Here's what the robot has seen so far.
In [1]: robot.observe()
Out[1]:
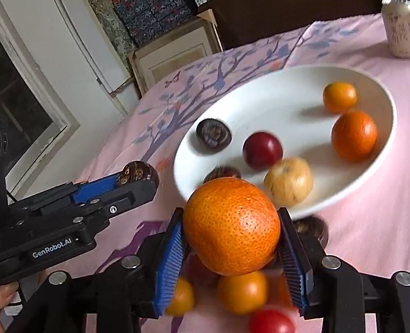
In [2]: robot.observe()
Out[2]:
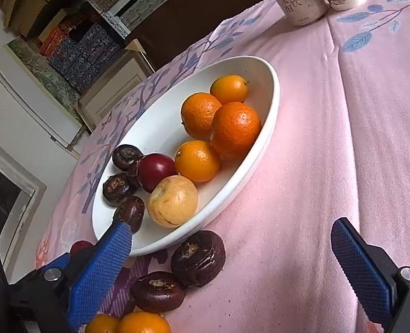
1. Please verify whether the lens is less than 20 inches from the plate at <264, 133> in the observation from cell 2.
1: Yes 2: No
1
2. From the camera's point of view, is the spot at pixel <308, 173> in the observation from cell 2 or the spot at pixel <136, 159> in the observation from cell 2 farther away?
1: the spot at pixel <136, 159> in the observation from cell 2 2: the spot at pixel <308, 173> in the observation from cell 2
1
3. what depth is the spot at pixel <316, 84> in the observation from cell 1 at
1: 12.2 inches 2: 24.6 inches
1
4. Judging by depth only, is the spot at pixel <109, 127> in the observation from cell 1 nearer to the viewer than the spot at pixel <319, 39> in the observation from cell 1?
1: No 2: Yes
1
